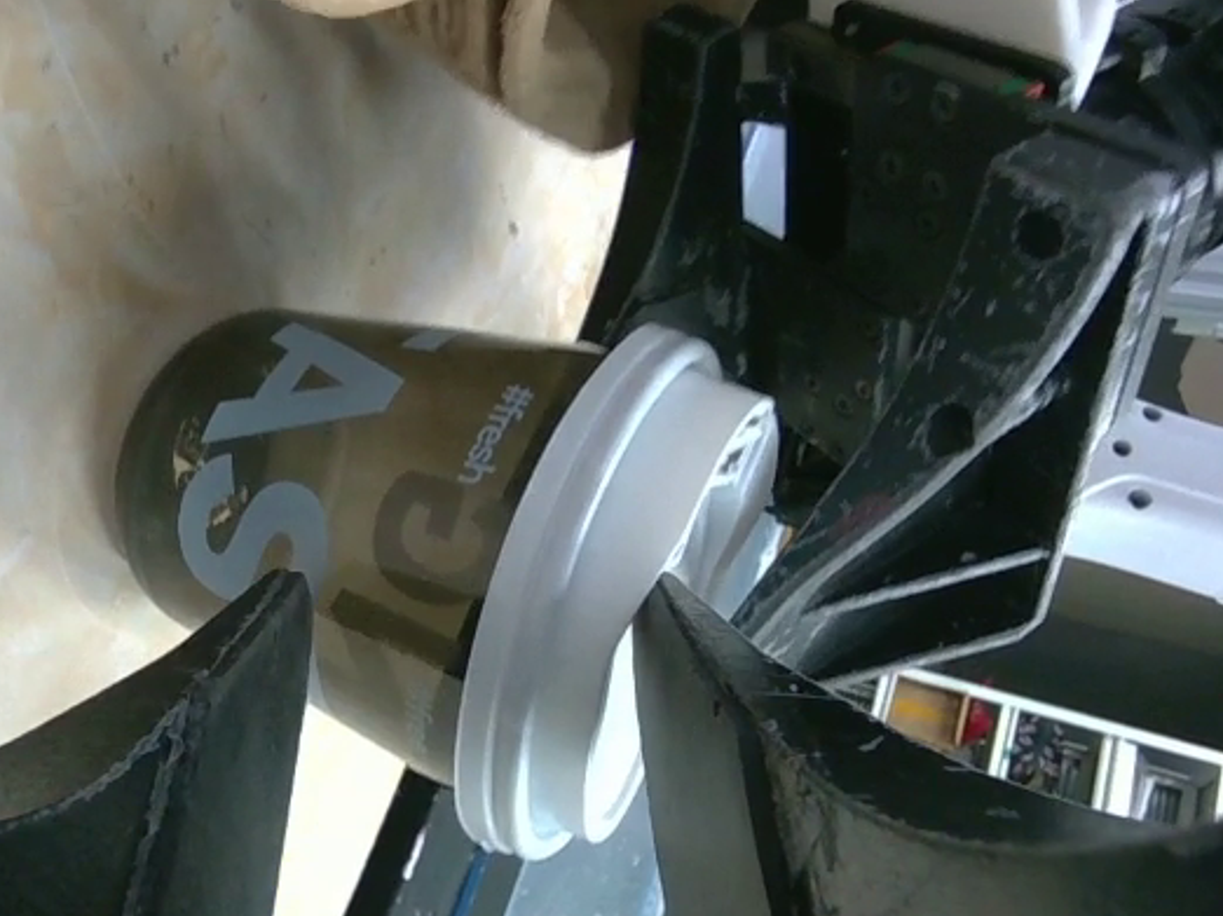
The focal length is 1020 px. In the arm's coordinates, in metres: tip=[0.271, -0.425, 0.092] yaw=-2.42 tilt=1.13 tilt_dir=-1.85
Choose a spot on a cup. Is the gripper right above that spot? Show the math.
Cup: at (481, 479)
Going straight down, the gripper lands at: (223, 535)
Offset right in the image ≈ 0.003 m
Offset up in the image ≈ 0.019 m
Image right, in the arm's axes = (cos(yaw), sin(yaw)) = (cos(-2.42), sin(-2.42)) = (-0.751, -0.661)
Image up, in the arm's axes = (-sin(yaw), cos(yaw)) = (0.661, -0.751)
Move = offset right * image right + offset up * image up = 0.003 * (-0.751, -0.661) + 0.019 * (0.661, -0.751) = (0.010, -0.016) m
New position = tip + move = (0.271, -0.425) + (0.010, -0.016) = (0.281, -0.441) m
Distance to move = sqrt(0.010^2 + (-0.016)^2) = 0.019 m
Lined up (within 0.02 m)? 0.019 < 0.02, so yes
